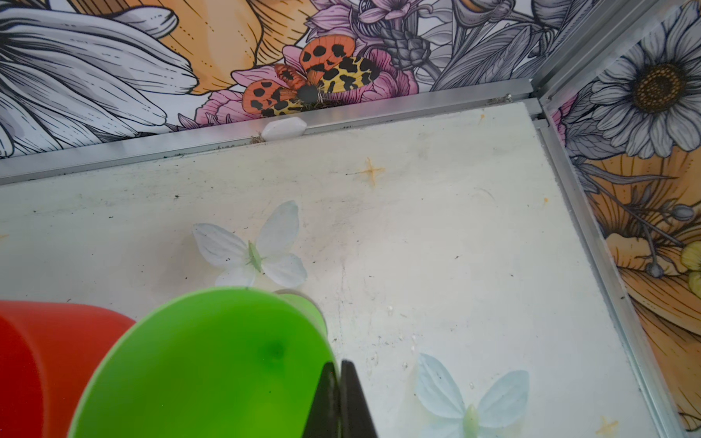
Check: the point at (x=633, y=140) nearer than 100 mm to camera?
Nope.

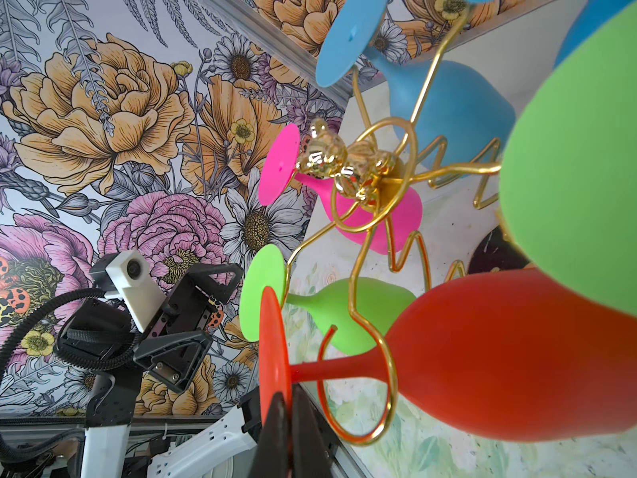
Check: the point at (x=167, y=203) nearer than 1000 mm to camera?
Yep.

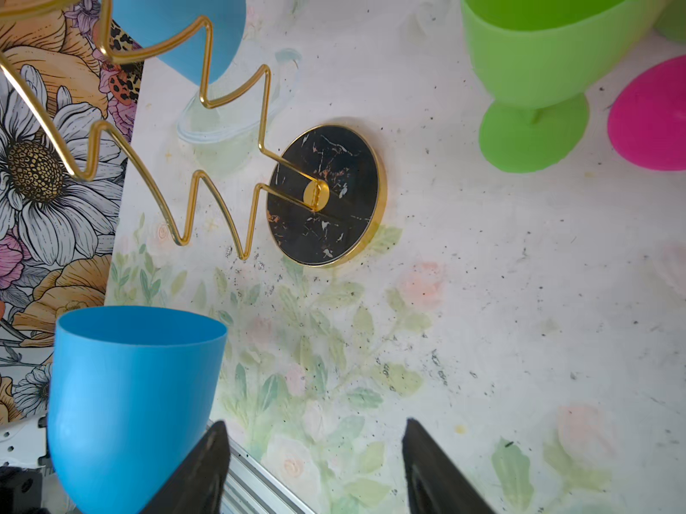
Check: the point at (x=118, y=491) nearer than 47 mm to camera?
Nope.

